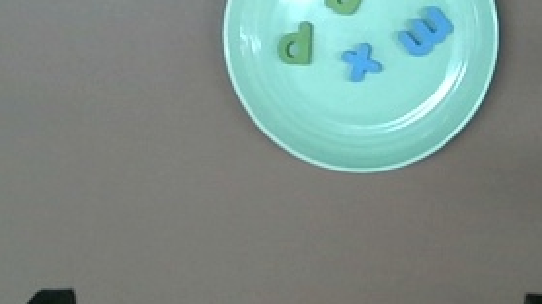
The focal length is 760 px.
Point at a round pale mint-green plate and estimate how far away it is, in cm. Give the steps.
Location: (344, 115)
Edge pixels: (225, 35), (498, 35)
Size in pixels = 498 - 225 = 273 px
True size ≈ 20.0 cm
Depth = focal length · true size / size in pixels = 760 · 20.0 / 273 = 55.7 cm
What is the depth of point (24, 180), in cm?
60.8
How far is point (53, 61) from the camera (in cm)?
59.8
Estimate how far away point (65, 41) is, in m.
0.596
